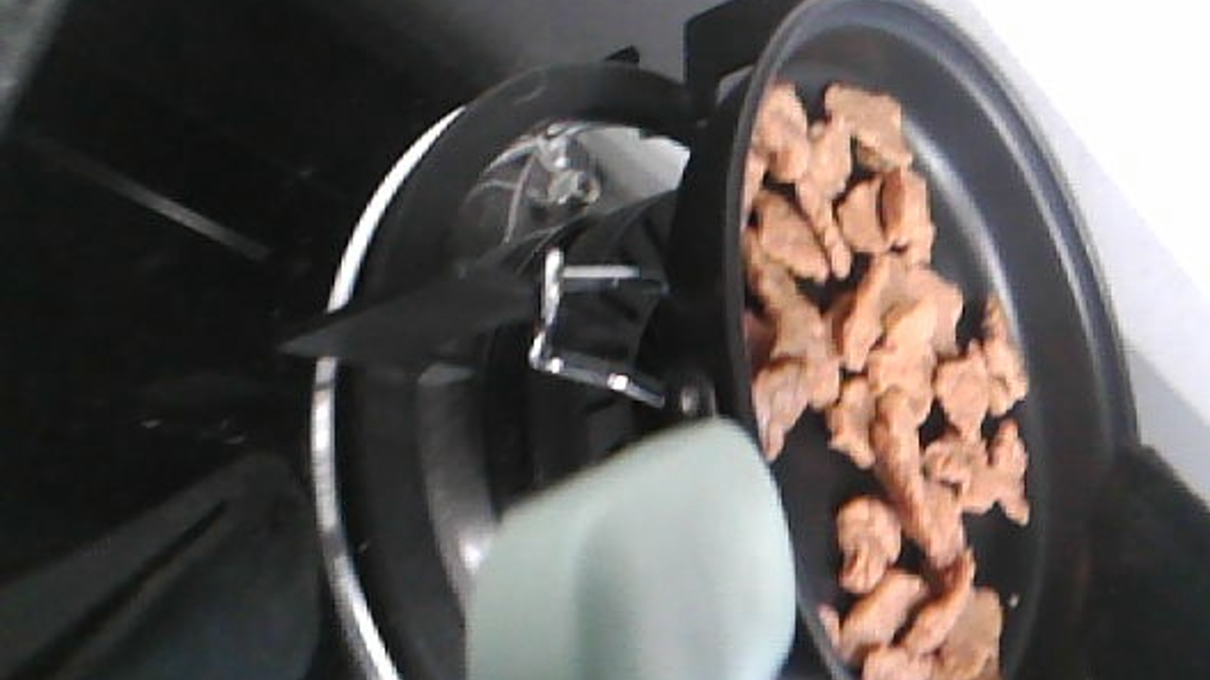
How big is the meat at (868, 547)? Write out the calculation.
Physical size ~ 1.8 cm
Endpoints: (868, 497), (868, 591)
Size in the image = 591 - 497 = 94 px
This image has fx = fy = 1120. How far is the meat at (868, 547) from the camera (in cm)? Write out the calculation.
Depth = focal length * physical size / size in the image = 1120 * 1.8 / 94 = 21.4 cm
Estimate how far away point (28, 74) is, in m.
0.183
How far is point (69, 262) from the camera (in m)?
0.182
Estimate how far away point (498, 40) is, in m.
0.268
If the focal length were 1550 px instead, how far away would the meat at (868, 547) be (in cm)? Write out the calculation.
Depth = focal length * physical size / size in the image = 1550 * 1.8 / 94 = 29.7 cm
